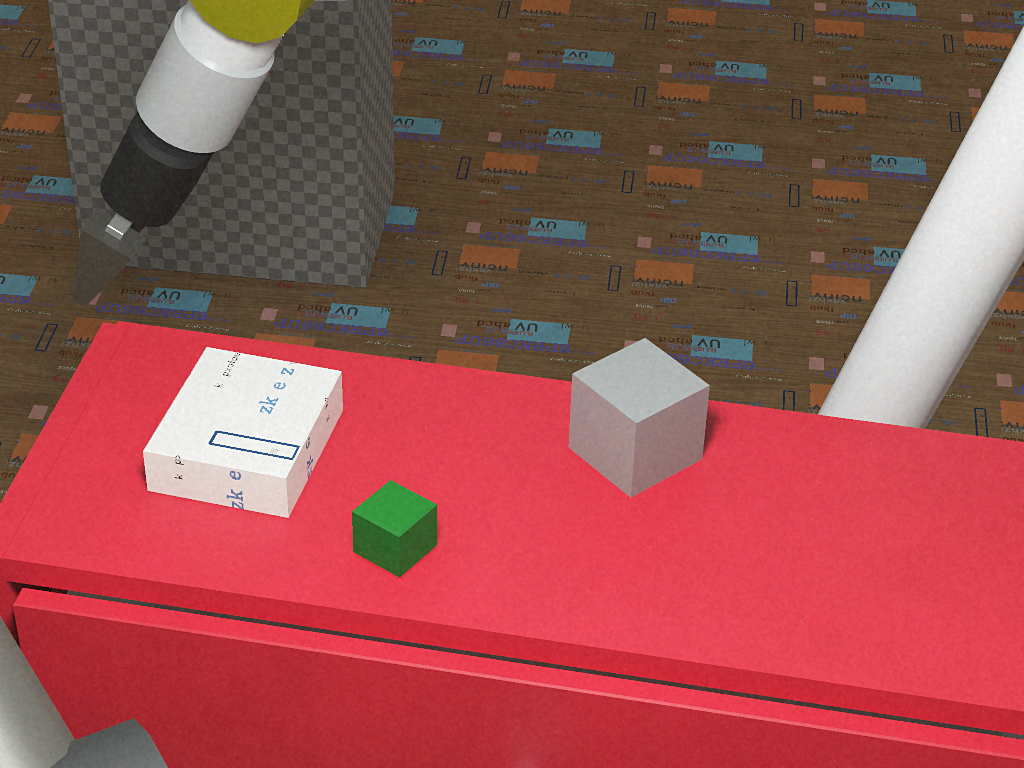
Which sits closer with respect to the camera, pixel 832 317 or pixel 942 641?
pixel 942 641

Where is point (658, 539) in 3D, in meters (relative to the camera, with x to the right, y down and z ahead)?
(0.070, 0.074, 1.000)

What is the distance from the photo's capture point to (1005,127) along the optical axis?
1077mm

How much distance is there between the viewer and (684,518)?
3.320ft

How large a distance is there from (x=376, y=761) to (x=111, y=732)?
269 millimetres

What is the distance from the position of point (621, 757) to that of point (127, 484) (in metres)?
0.27

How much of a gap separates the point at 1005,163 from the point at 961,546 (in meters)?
0.21

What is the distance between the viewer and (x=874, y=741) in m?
0.93

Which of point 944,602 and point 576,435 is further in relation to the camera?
point 576,435

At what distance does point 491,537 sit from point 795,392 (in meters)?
1.87

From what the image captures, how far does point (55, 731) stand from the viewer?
744 millimetres

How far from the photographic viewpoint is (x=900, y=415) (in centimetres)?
120.7

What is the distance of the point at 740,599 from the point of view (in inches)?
38.17

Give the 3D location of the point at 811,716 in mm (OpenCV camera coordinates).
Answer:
(134, 149, 936)

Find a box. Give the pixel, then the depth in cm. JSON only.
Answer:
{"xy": [244, 432], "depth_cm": 101.3}

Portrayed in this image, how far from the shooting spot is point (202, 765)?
1029mm

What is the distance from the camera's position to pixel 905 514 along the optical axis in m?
1.02
